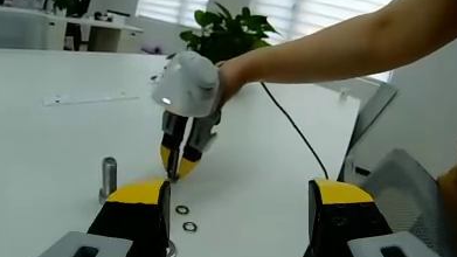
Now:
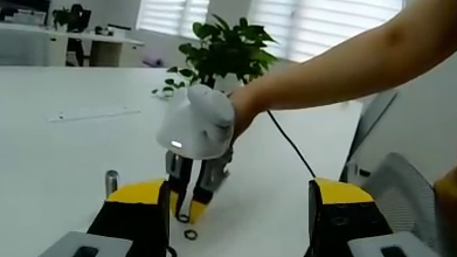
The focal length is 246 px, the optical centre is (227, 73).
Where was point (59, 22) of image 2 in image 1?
[58, 7]
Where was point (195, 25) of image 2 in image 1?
[197, 12]
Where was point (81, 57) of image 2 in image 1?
[78, 42]
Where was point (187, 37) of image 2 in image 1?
[187, 26]
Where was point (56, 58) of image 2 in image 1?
[54, 43]
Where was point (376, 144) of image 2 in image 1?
[376, 141]
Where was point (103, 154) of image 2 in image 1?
[100, 140]
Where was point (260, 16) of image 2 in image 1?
[261, 8]
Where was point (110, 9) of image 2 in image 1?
out of view
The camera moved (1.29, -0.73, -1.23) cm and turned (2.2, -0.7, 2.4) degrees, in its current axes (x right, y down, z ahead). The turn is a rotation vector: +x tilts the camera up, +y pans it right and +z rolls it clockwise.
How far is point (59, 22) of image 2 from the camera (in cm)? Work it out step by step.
Match in image 1: (58, 7)
Lens distortion: too large to triangulate
Depth by eye ~ 280.9 cm
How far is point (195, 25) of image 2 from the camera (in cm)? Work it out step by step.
Match in image 1: (197, 12)
Lens distortion: small
Without the rotation = (197, 12) rotated by (-2.2, 0.7, -2.4) degrees = (198, 23)
Shift in x = 198 - 195 = 3 px, too small to triangulate
Depth by eye ~ 109.8 cm
